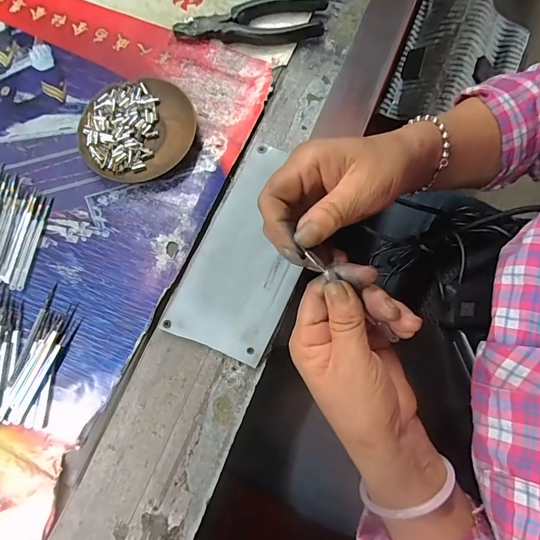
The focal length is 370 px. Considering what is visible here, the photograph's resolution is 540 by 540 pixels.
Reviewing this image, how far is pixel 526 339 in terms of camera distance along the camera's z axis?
9.18 inches

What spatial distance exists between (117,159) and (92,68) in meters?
0.13

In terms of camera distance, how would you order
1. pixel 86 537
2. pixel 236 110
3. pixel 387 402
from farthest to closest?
pixel 236 110
pixel 86 537
pixel 387 402

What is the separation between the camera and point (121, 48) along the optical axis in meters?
0.41

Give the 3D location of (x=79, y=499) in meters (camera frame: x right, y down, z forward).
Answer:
(-0.153, 0.185, 0.298)

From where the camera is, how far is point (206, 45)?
40.4 centimetres

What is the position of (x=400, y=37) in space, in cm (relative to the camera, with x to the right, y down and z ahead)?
(14.4, -25.7, 40.8)

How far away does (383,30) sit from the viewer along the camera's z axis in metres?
0.41

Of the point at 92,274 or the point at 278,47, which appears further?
the point at 278,47

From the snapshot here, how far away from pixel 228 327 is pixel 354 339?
0.13 meters

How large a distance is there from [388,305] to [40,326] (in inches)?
11.78

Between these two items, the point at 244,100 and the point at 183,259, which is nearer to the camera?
the point at 183,259

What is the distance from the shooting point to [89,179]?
1.208 feet

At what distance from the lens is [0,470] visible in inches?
12.00

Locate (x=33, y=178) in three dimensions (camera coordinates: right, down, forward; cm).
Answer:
(-23.7, -9.2, 37.1)

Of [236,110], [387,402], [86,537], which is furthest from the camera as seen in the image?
[236,110]

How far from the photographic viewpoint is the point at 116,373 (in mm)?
321

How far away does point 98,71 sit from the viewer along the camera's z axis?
1.322 feet

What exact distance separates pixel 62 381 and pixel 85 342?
1.46 inches

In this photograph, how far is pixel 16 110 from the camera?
39.0cm

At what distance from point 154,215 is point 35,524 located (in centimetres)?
27.3

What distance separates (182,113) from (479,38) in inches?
42.60

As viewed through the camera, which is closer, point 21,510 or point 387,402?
point 387,402
